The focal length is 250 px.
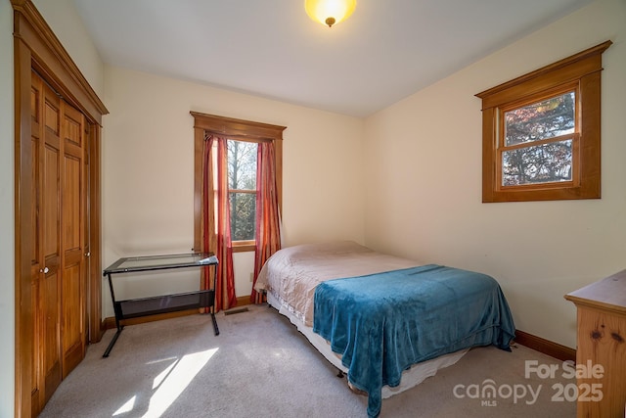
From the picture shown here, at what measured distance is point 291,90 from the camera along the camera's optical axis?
3270mm

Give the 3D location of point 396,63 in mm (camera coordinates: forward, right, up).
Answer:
(2670, 888, 1547)

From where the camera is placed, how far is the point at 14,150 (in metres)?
1.25

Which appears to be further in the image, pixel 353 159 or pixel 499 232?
pixel 353 159

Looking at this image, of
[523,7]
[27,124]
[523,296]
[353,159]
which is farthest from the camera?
[353,159]

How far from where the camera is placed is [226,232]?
3234 millimetres

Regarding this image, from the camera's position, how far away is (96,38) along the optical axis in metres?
2.29

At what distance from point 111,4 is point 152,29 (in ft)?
0.98

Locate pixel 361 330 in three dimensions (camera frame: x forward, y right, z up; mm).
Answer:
(1600, 308, -771)

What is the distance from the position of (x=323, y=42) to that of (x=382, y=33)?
0.53 m

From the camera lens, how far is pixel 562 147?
2139mm

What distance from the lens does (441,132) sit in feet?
9.95

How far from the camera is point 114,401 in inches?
66.1

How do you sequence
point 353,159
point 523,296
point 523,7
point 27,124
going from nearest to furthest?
point 27,124 → point 523,7 → point 523,296 → point 353,159

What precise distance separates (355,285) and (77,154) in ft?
8.37

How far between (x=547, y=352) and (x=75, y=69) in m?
4.42

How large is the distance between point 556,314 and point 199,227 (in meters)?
3.68

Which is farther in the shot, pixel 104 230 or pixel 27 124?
pixel 104 230

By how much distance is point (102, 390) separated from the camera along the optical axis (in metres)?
1.78

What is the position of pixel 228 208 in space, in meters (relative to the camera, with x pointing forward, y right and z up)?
(3.25, -1.09, 0.01)

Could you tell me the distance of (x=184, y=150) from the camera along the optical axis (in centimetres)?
305

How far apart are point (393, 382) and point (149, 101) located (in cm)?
357
